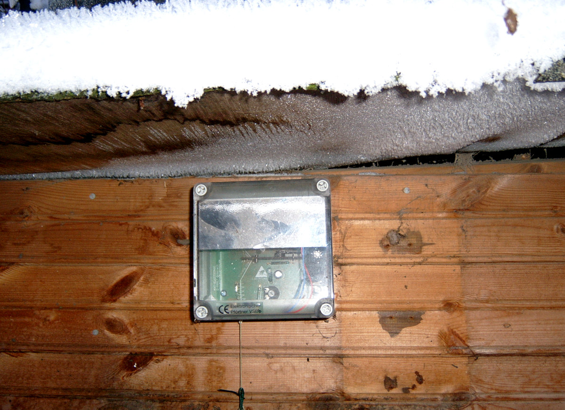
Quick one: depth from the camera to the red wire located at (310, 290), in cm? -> It's roughly 31.7cm from the lens.
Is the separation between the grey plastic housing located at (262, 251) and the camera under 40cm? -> Yes.
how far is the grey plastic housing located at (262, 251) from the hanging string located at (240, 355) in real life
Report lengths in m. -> Close to 0.105m.
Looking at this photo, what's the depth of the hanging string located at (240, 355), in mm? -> That's 342mm.
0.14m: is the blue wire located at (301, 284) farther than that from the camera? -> Yes.
